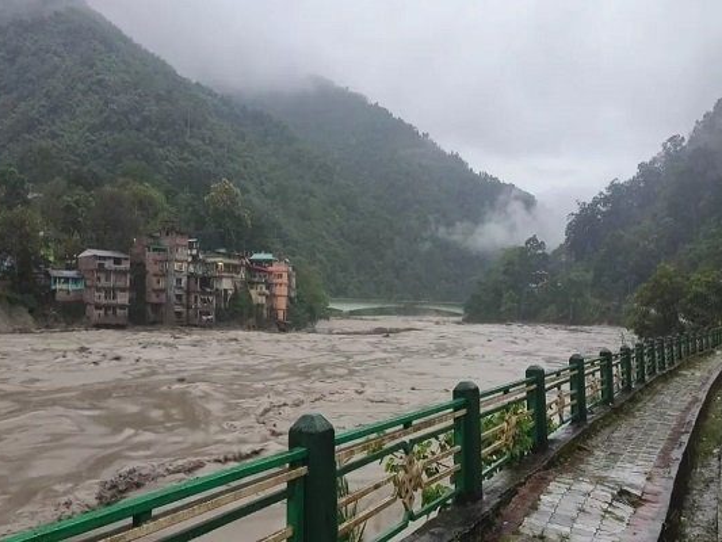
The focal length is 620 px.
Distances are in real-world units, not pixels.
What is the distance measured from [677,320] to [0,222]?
54431 mm

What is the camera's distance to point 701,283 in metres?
47.4

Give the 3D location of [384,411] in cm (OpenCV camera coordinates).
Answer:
(74, 450, 2004)

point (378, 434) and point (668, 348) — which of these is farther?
point (668, 348)

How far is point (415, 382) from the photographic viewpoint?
2780cm

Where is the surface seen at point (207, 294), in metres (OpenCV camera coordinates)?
(-15.18, 2.36, 62.13)

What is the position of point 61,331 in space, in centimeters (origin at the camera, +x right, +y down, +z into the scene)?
(-2419, 488, 5078)

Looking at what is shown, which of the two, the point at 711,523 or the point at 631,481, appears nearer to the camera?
the point at 711,523

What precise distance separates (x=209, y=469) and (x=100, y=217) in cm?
5690

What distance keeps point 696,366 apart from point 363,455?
20.9m

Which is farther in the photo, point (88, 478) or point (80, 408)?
point (80, 408)

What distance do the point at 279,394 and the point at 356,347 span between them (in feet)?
82.5

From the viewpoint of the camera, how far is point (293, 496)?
338 centimetres

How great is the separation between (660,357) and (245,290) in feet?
173

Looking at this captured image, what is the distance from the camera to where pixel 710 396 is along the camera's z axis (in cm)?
1322

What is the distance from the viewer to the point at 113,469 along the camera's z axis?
12838 millimetres

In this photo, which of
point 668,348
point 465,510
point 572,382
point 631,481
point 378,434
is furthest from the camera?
point 668,348

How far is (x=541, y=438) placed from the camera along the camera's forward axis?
297 inches

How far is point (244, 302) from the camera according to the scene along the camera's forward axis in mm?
65365

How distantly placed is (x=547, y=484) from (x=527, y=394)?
1055 mm

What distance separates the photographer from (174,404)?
20870 mm

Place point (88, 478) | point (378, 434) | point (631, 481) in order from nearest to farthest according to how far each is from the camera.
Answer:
point (378, 434), point (631, 481), point (88, 478)

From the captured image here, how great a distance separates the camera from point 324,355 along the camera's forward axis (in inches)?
1602
